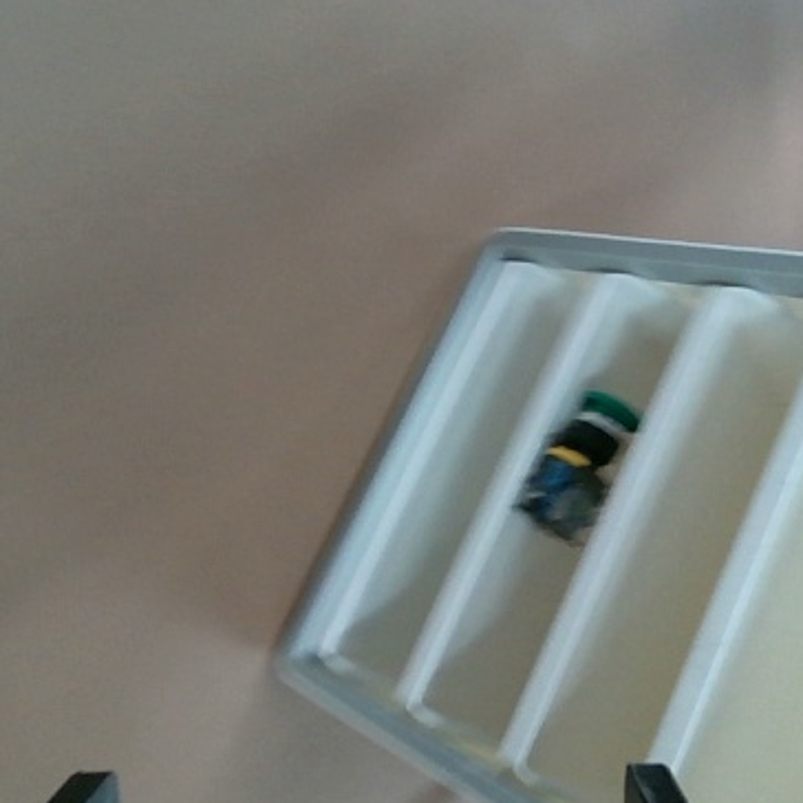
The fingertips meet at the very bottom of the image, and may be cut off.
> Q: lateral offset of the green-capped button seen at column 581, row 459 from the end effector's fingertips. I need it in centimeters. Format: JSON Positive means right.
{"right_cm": 8.8}
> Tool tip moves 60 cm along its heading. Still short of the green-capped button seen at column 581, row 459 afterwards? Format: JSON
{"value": false}
